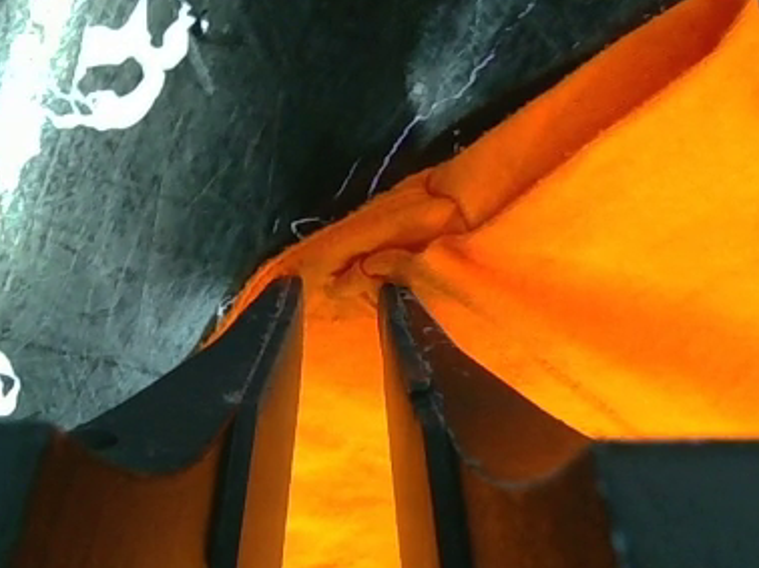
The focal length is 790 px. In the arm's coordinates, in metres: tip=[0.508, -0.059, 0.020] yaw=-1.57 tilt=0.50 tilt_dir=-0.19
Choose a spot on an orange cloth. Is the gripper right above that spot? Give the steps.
Orange cloth: at (657, 253)
Spot straight below the gripper: (338, 295)
Error right in the image ~ 0.061 m
Error up in the image ~ 0.009 m
Image right, in the arm's axes = (cos(yaw), sin(yaw)) = (cos(-1.57), sin(-1.57)) = (0.001, -1.000)
Image up, in the arm's axes = (-sin(yaw), cos(yaw)) = (1.000, 0.001)
Move = error right * image right + error up * image up = 0.061 * (0.001, -1.000) + 0.009 * (1.000, 0.001) = (0.009, -0.061) m
Goal = tip + move = (0.508, -0.059) + (0.009, -0.061) = (0.517, -0.120) m
Distance to move = sqrt(0.009**2 + (-0.061)**2) = 0.062 m
Lined up (within 0.02 m)? 0.062 >= 0.02, so no
